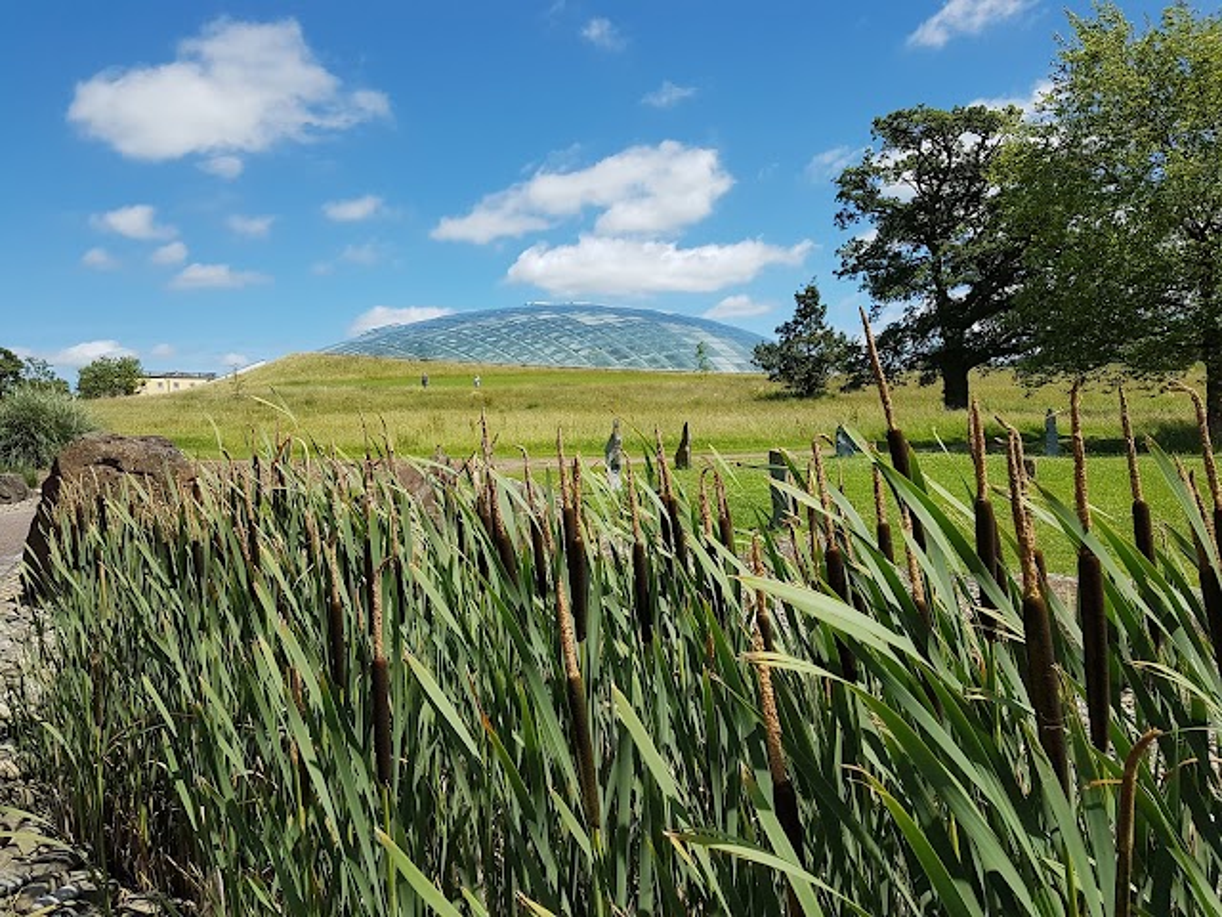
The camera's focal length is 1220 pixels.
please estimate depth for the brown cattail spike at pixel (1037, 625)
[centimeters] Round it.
109

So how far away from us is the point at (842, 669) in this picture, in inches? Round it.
45

